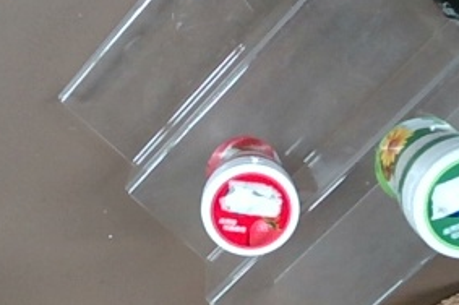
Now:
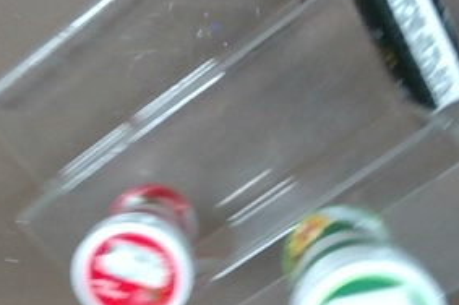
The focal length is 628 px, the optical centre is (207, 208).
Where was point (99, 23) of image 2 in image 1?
[156, 7]
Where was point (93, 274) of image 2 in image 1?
[219, 215]
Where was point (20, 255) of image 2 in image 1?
[119, 229]
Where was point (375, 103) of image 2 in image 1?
[415, 30]
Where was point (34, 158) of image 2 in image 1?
[118, 139]
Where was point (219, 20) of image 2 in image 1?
out of view
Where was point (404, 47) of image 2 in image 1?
out of view
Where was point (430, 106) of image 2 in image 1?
out of view
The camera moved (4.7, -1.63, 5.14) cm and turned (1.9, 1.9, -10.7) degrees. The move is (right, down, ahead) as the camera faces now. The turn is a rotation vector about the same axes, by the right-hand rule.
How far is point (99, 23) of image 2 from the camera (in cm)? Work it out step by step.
In image 1: (156, 7)
Lens distortion: small
With the camera's turn undone = (156, 7) rotated by (-1.9, -1.9, 10.7) degrees = (172, 21)
Disparity in x = 172 - 99 = 73 px
Pixels from centre = 172 - 207 = -35 px
Depth = (focal length * move right - pixels from centre * move ahead) / disparity = (628 * 4.7 - (-35) * 5.14) / 73 = (2951.6 - (-179.9)) / 73 = 3131.5 / 73 = 42.9 cm
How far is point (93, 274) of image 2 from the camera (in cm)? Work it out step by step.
In image 1: (219, 215)
Lens distortion: small
With the camera's turn undone = (219, 215) rotated by (-1.9, -1.9, 10.7) degrees = (195, 236)
Disparity in x = 195 - 93 = 102 px
Pixels from centre = 195 - 207 = -12 px
Depth = (focal length * move right - pixels from centre * move ahead) / disparity = (628 * 4.7 - (-12) * 5.14) / 102 = (2951.6 - (-61.68)) / 102 = 3013.28 / 102 = 29.5 cm
